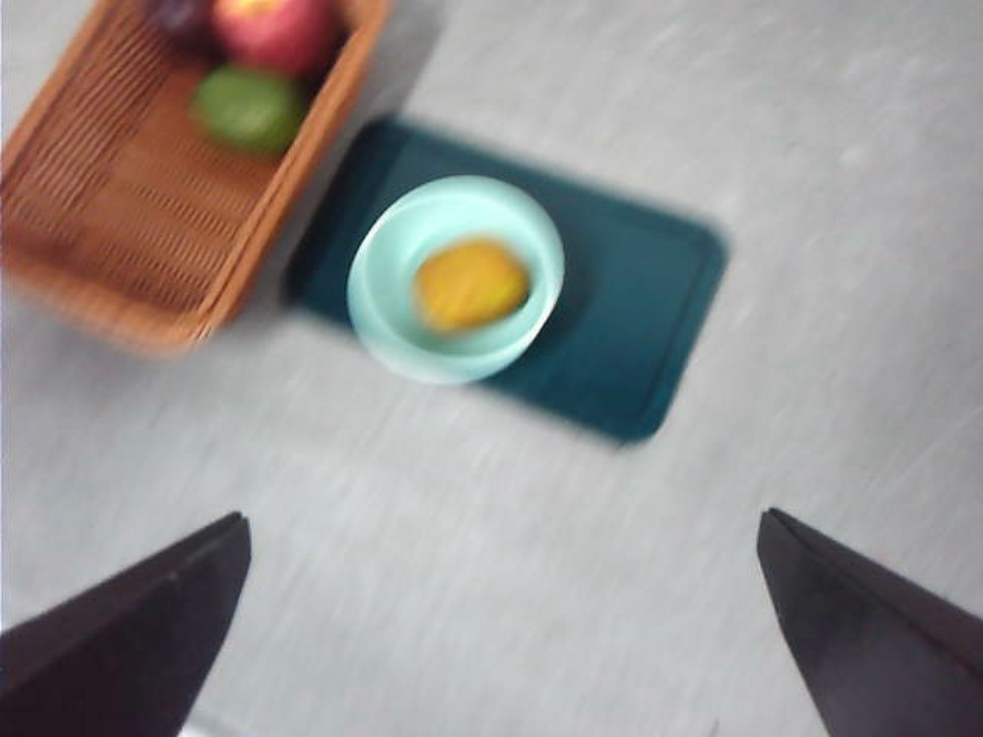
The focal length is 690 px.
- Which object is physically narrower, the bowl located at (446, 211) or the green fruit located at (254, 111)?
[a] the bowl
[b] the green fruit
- [b]
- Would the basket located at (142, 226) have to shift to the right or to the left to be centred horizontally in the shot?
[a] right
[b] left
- [a]
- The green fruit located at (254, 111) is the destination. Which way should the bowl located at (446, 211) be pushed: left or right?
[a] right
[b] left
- [b]
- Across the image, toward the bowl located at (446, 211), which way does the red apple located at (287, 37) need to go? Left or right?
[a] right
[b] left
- [a]
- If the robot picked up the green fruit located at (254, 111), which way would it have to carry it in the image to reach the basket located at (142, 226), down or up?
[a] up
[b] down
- [b]
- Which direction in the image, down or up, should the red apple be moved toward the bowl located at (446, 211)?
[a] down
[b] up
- [a]
